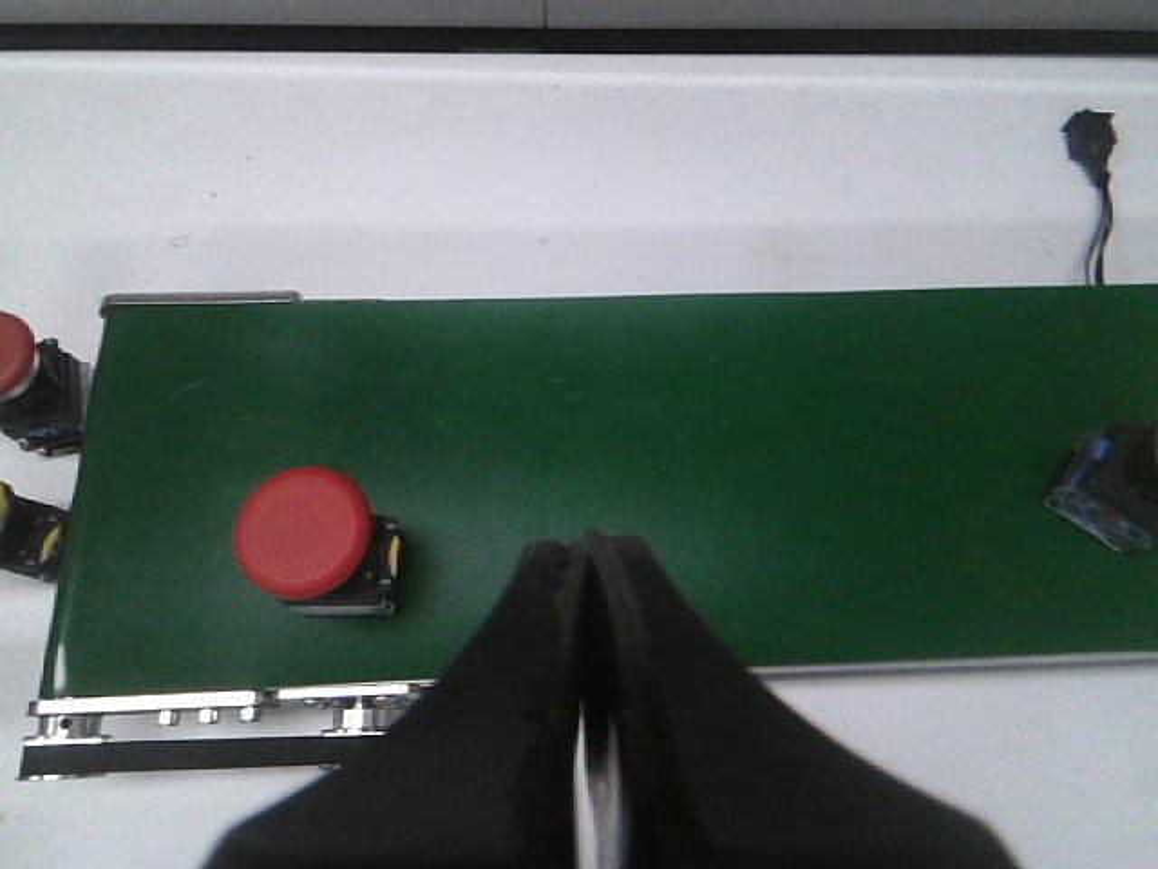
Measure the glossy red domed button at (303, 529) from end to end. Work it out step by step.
True size ≈ 4.1 cm
Opposite edges: (272, 593), (334, 470)
Size in the image = √((334 - 272)² + (593 - 470)²) = 138 px
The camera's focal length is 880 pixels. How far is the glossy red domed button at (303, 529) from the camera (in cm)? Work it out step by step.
Depth = focal length · true size / size in the image = 880 · 4.1 / 138 = 26.1 cm
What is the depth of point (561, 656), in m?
0.086
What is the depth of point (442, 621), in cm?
31.5
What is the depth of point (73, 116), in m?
0.465
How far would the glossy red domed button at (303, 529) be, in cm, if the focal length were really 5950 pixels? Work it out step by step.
Depth = focal length · true size / size in the image = 5950 · 4.1 / 138 = 176.8 cm
